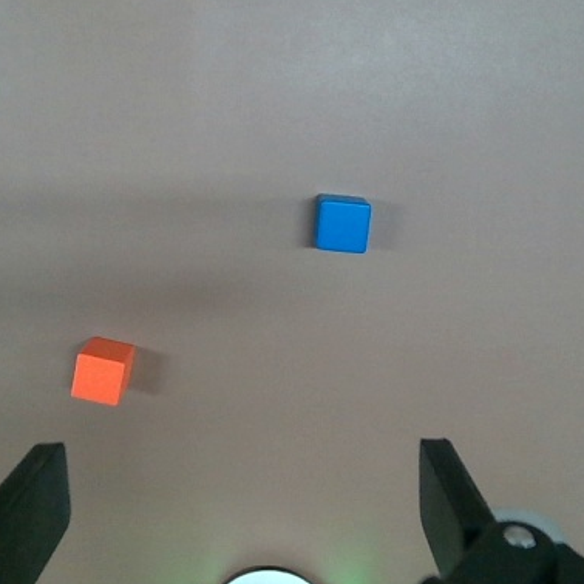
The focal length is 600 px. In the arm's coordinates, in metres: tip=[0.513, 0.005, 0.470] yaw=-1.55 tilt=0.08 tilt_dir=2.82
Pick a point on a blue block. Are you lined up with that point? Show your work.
Blue block: pixel (343, 215)
Where the gripper would land: (281, 202)
Gap right in the image: about 0.062 m
Gap up in the image: about -0.005 m
Image right, in the arm's axes = (cos(yaw), sin(yaw)) = (cos(-1.55), sin(-1.55)) = (0.021, -1.000)
Image up, in the arm's axes = (-sin(yaw), cos(yaw)) = (1.000, 0.021)
Move = gap right * image right + gap up * image up = 0.062 * (0.021, -1.000) + (-0.005) * (1.000, 0.021) = (-0.004, -0.062) m
Goal = tip + move = (0.513, 0.005) + (-0.004, -0.062) = (0.509, -0.057) m
Length of the move = sqrt((-0.004)^2 + (-0.062)^2) = 0.062 m
Lined up (within 0.02 m)? 0.062 >= 0.02, so no
